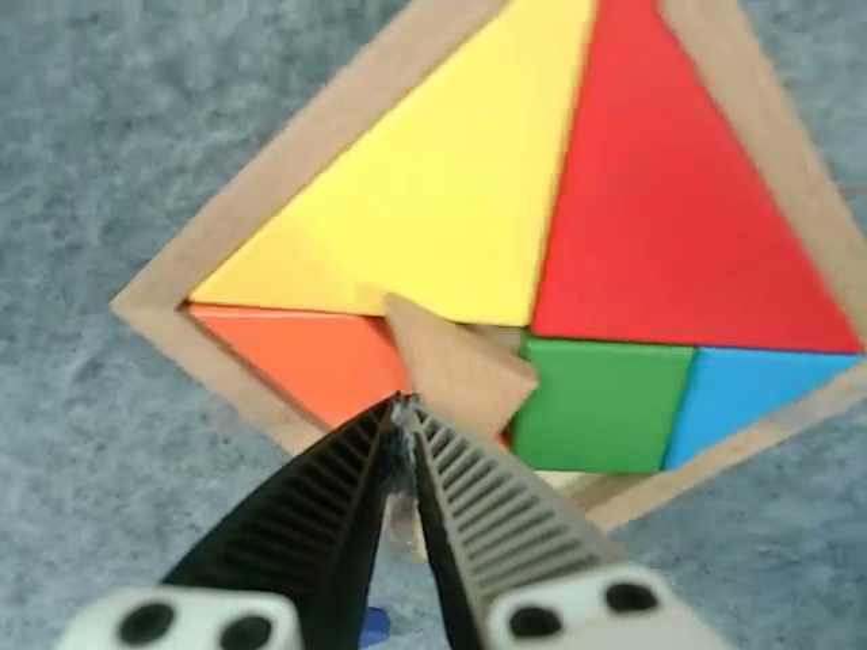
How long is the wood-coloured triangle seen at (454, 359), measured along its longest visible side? 1.2in.
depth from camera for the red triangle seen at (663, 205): Roughly 4.4in from the viewpoint.
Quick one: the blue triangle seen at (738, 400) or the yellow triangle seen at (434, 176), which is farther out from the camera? Looks like the blue triangle.
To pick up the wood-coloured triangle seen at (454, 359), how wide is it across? I'd put it at 0.7in.
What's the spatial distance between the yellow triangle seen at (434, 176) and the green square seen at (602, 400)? About 2.4in apart.
